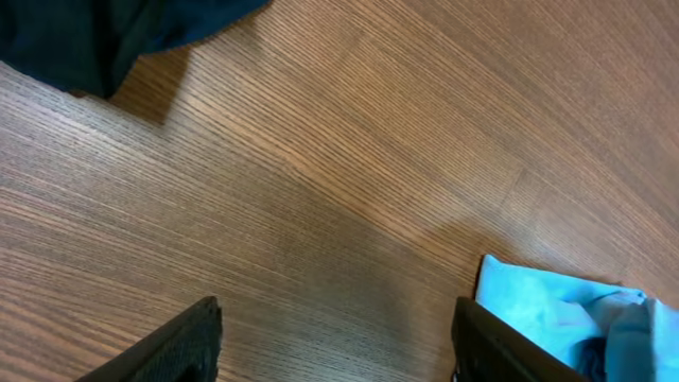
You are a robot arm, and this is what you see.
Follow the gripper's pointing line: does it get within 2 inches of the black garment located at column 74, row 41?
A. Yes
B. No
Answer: B
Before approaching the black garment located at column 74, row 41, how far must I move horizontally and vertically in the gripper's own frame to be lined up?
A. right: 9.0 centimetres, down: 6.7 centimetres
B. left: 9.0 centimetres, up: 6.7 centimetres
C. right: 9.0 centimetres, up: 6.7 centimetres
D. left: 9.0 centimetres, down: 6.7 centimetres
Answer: B
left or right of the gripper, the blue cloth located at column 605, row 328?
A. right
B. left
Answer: A
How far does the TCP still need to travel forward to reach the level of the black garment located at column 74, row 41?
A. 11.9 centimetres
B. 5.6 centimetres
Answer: B
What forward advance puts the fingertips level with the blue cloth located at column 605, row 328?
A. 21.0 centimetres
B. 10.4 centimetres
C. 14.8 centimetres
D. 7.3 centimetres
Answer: C
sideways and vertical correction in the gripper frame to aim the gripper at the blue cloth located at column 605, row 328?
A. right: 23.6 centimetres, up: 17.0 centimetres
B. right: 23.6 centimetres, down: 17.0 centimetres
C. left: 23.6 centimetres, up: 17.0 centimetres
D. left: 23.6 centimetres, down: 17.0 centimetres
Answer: B
